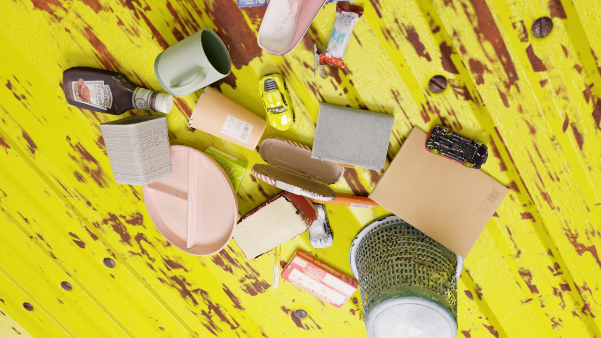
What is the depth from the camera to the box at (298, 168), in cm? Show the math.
Edge pixels: (259, 147), (342, 176)
Physical size across the view ≈ 15.8 cm
Size in the image = sqrt((342 - 259)^2 + (176 - 147)^2) = 88 px
Focal length ≈ 430 px
Distance from the camera = focal length * physical size / size in the image = 430 * 15.8 / 88 = 77.2 cm
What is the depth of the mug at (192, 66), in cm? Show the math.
Edge pixels: (157, 80), (226, 46)
Physical size across the view ≈ 12.6 cm
Size in the image = sqrt((226 - 157)^2 + (80 - 46)^2) = 77 px
Distance from the camera = focal length * physical size / size in the image = 430 * 12.6 / 77 = 70.4 cm
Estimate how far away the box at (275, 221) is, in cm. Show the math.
Edge pixels: (237, 245), (310, 201)
Physical size across the view ≈ 16.4 cm
Size in the image = sqrt((310 - 237)^2 + (245 - 201)^2) = 85 px
Distance from the camera = focal length * physical size / size in the image = 430 * 16.4 / 85 = 83.0 cm
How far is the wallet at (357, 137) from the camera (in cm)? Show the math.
Edge pixels: (315, 130), (389, 143)
Physical size across the view ≈ 13.1 cm
Size in the image = sqrt((389 - 315)^2 + (143 - 130)^2) = 75 px
Distance from the camera = focal length * physical size / size in the image = 430 * 13.1 / 75 = 75.1 cm
